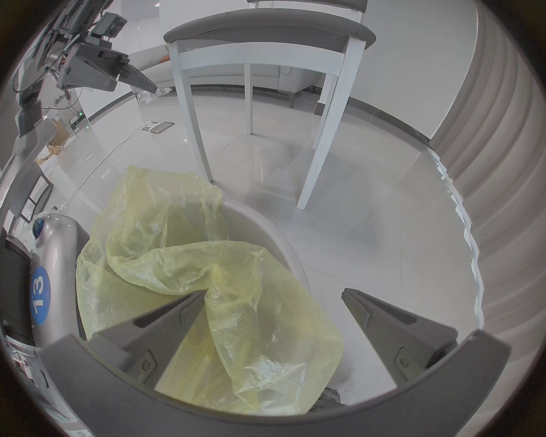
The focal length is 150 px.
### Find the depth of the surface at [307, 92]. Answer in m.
approximately 1.350 meters

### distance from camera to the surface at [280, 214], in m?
approximately 0.447 meters

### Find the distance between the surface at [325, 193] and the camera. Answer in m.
approximately 0.509 meters

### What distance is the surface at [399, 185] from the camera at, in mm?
approximately 594 millimeters

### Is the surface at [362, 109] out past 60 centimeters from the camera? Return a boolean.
true

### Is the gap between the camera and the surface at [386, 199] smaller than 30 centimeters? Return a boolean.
false

